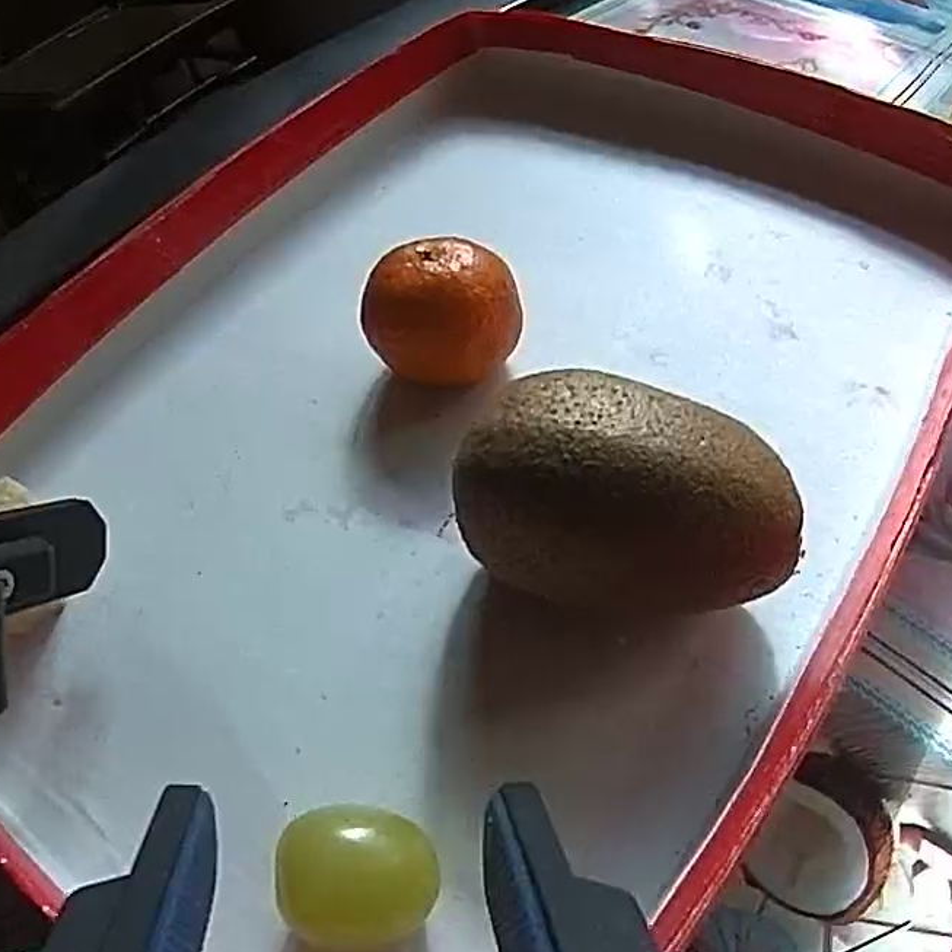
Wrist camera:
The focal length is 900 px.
To separate the green grape at [356, 878] from the kiwi by inserting the gripper between them, on which side of the kiwi does it enter in the image, right or left?
left
Along the image's horizontal, which way should someone push the green grape at [356, 878] to move it toward the kiwi, left or right?
right
If you ran np.flipud on the photo, which side would the red-rimmed white tray at [939, 416] appear on, right or left?
right
